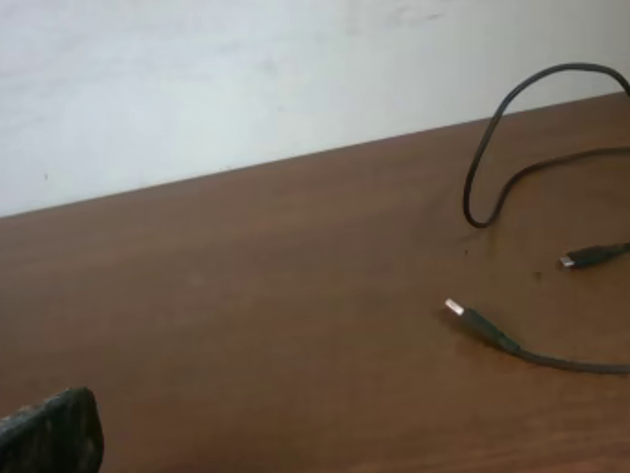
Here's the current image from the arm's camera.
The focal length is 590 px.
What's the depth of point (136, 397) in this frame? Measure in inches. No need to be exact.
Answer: Close to 15 inches.
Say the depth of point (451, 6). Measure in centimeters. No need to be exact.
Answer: Estimated at 54 centimeters.
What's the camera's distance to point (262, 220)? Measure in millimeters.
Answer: The camera is 530 millimeters from point (262, 220).
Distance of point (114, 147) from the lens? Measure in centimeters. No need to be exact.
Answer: About 64 centimeters from the camera.
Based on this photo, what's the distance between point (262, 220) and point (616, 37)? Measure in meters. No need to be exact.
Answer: Approximately 0.39 meters.
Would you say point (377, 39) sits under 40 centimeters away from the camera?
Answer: no
